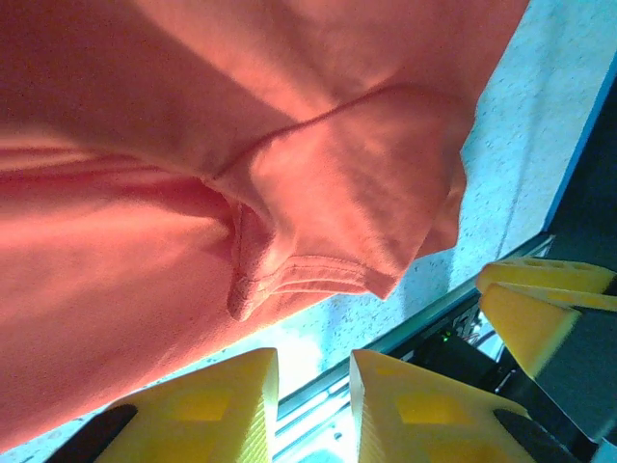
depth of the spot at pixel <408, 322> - 34.5 cm
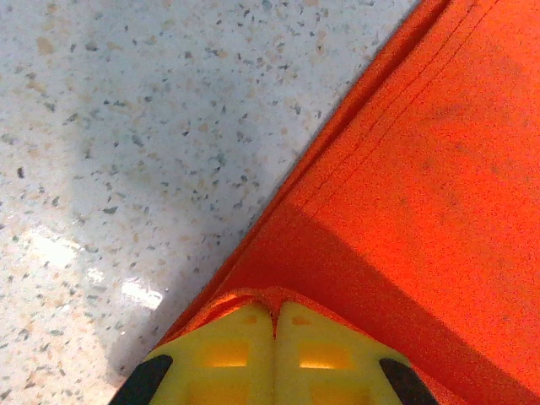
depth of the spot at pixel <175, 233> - 11.9 cm
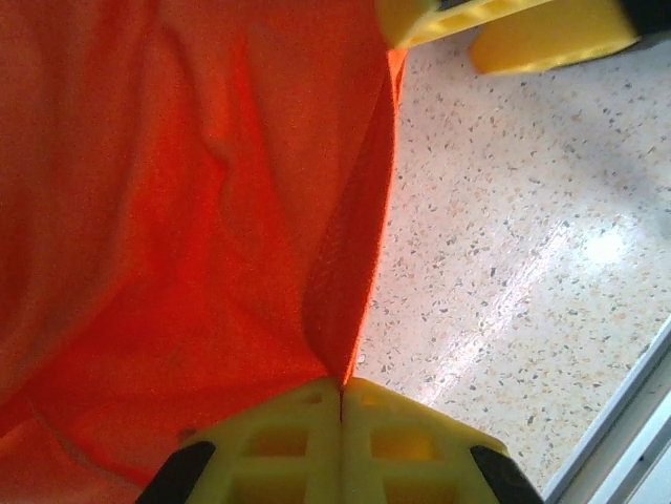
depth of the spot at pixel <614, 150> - 22.2 cm
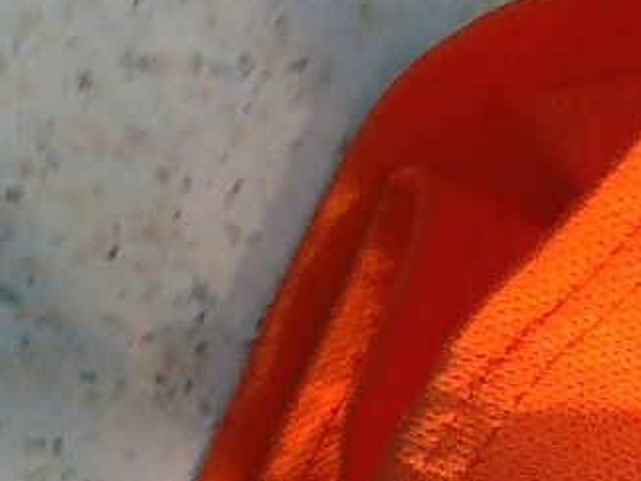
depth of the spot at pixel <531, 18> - 12.2 cm
